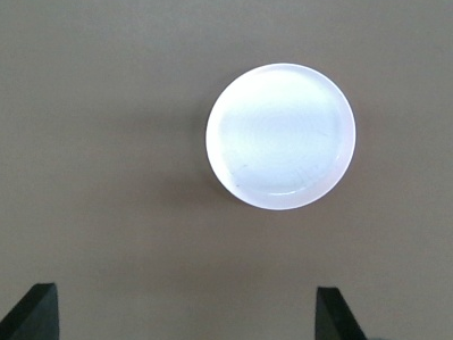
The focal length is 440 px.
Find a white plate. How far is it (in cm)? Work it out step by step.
Position in the image: (280, 126)
Edge pixels: (206, 137), (354, 137)
Apparent size = 354 - 206 = 148 px
Physical size ≈ 18.5 cm
Depth = focal length · physical size / apparent size = 440 · 18.5 / 148 = 55.0 cm
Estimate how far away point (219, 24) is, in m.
0.53
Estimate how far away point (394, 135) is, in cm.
56.1
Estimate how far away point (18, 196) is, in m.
0.57
